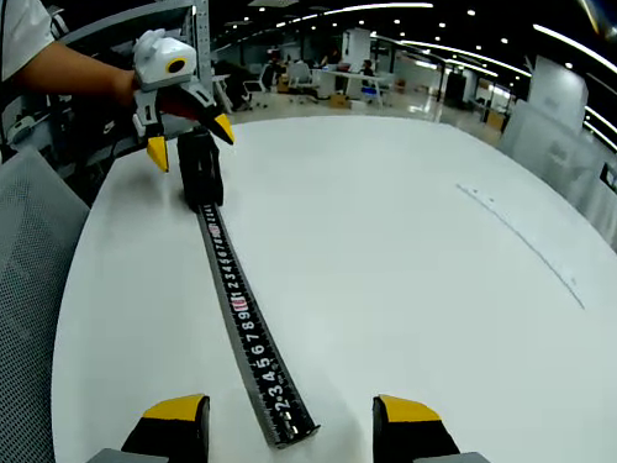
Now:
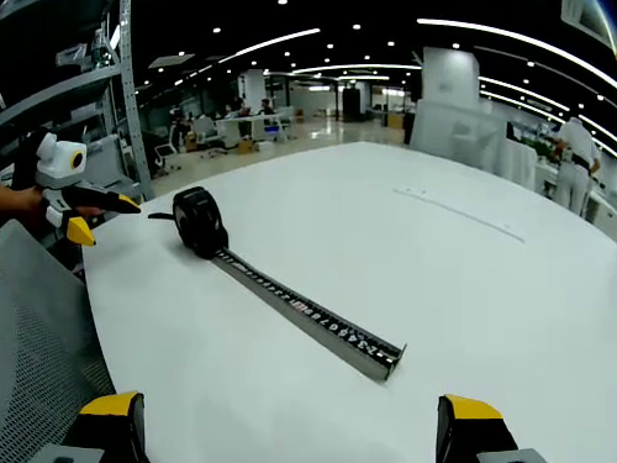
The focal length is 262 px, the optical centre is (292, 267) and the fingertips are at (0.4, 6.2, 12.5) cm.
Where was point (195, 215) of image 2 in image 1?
[189, 162]
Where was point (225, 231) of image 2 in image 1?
[221, 184]
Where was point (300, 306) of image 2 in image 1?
[239, 305]
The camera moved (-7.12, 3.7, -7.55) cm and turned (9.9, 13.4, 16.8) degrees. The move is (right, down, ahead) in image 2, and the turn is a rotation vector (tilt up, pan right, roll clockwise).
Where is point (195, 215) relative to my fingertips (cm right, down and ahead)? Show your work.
In image 1: (189, 162)
Lens distortion: too large to triangulate
Depth by eye ≈ 30.7 cm
Right of the camera ≈ -12.1 cm
Down from the camera ≈ -6.5 cm
From the fingertips = (right, down, depth) - fingertips = (-12.1, -6.5, 30.7) - (0.4, 6.2, 12.5) = (-12.5, -12.7, 18.2) cm
Is that point where the fingertips would close? no
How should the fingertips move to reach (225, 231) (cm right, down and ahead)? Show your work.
In image 1: (221, 184)
Lens distortion: small
With the camera's turn undone = (221, 184) rotated by (-9.9, -13.4, -16.8) degrees = (137, 260)
Parallax in x = 137 - 225 = -88 px
Pixels from centre = 137 - 292 = -155 px
Depth = (focal length * move right - pixels from centre * move ahead) / parallax = (262 * (-7.12) - (-155) * (-7.55)) / (-88) = (-1865.44 - 1170.25) / (-88) = -3035.69 / (-88) = 34.5 cm
Right of the camera ≈ -9.1 cm
Down from the camera ≈ -4.9 cm
From the fingertips = (right, down, depth) - fingertips = (-9.1, -4.9, 34.5) - (0.4, 6.2, 12.5) = (-9.5, -11.1, 22.0) cm
Is that point where the fingertips would close? no
